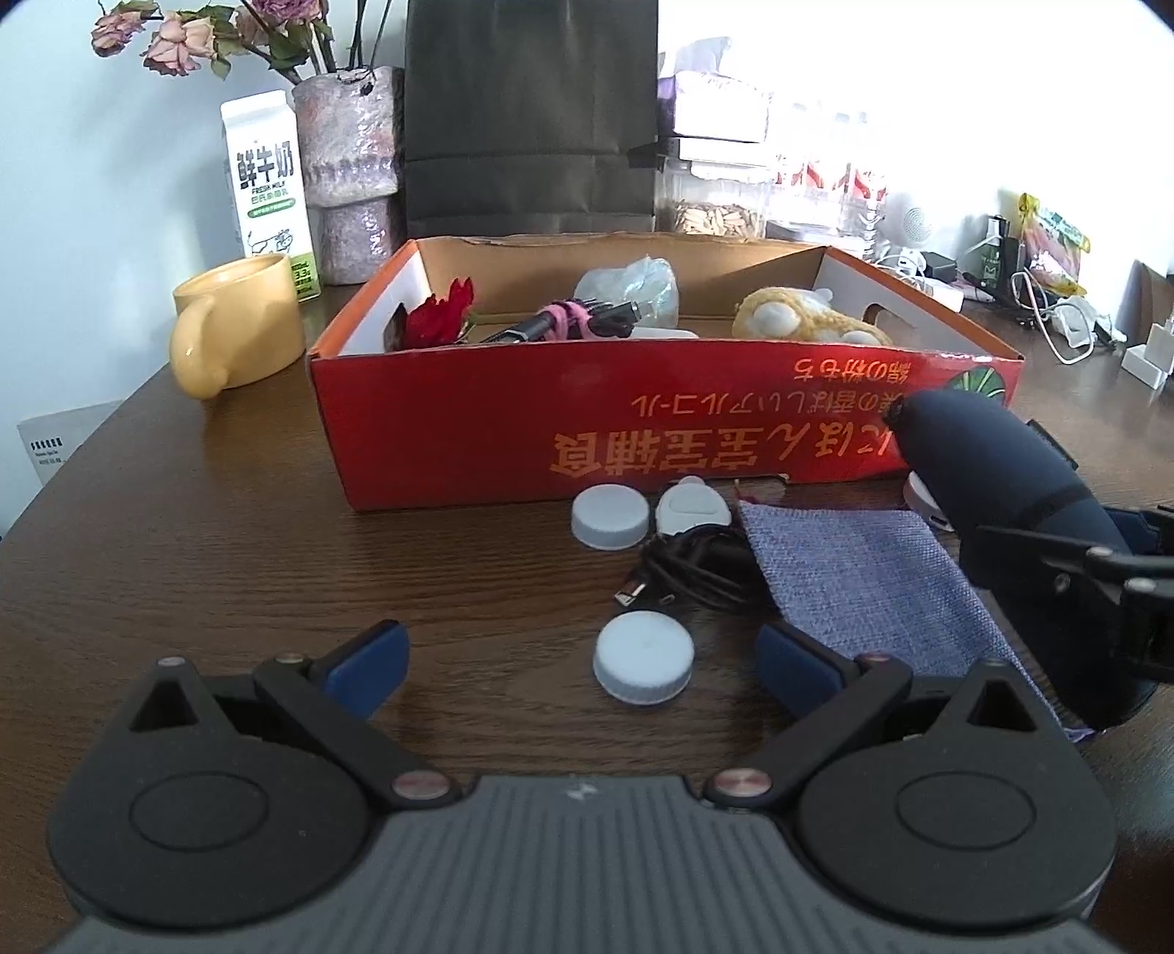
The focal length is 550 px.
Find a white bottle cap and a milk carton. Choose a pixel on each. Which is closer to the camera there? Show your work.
White bottle cap: pixel (642, 664), depth ~ 15.2 cm
Milk carton: pixel (258, 124), depth ~ 37.1 cm
Comparison: 15.2 < 37.1
Answer: white bottle cap
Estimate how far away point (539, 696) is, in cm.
15.4
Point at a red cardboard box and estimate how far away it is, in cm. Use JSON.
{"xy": [462, 422], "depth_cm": 19.7}
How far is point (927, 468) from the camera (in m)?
0.163
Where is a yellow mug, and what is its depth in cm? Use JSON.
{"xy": [238, 329], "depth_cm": 30.8}
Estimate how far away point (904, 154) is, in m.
0.557
